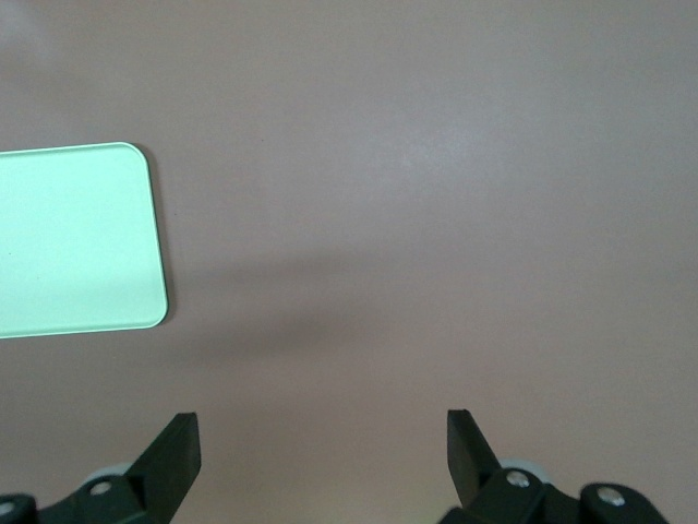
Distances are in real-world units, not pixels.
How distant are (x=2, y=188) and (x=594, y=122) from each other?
83.0 centimetres

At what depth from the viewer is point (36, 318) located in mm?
623

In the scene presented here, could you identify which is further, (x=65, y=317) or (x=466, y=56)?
(x=65, y=317)

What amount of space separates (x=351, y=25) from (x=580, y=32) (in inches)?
11.95

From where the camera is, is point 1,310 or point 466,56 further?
point 1,310

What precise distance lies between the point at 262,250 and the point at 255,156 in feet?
0.432

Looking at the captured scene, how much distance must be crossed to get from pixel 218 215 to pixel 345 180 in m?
0.187

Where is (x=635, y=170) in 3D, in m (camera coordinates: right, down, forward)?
(0.392, -0.128, 0.578)

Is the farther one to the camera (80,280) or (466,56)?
(80,280)

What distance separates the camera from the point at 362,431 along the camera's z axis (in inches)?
25.45

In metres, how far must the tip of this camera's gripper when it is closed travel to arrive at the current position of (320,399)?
0.499

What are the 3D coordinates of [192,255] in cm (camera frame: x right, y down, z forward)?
(-23.1, -1.1, 61.0)

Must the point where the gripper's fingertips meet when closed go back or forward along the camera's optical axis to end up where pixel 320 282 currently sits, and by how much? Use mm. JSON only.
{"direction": "forward", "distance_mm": 449}

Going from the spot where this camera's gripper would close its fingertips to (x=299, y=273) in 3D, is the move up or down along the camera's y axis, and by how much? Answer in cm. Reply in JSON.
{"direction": "up", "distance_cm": 4.6}

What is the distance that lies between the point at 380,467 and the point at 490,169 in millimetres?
477

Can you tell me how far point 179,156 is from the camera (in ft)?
1.934

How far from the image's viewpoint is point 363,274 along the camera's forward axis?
609 millimetres

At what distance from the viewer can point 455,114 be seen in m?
0.573

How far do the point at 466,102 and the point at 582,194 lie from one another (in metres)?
0.208

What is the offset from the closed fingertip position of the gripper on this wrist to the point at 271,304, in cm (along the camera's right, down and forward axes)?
(-10.7, -0.1, 45.5)

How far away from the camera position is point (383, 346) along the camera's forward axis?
0.625 metres

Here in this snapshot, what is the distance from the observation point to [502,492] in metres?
0.099

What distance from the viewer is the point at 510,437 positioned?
642 millimetres

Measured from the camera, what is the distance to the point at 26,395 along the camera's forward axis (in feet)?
2.130

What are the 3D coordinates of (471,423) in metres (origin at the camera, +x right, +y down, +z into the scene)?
(0.038, 0.051, 0.135)
